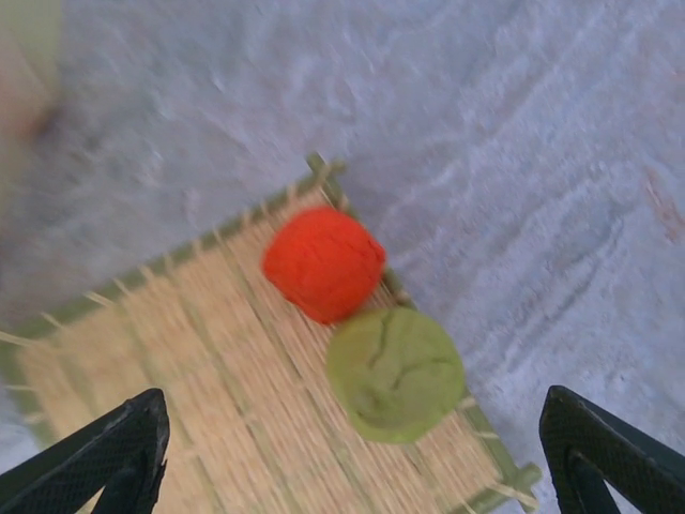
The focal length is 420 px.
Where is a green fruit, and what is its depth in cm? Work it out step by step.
Pixel: (395, 373)
Opposite edges: (364, 313), (428, 430)
Size in the image = sqrt((428 - 364)^2 + (430 - 313)^2) = 133 px
Actual size ≈ 6.1 cm
Depth = focal length * actual size / size in the image = 420 * 6.1 / 133 = 19.3 cm
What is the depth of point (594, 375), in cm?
25.3
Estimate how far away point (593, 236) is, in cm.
27.6
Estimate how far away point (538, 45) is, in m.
0.315
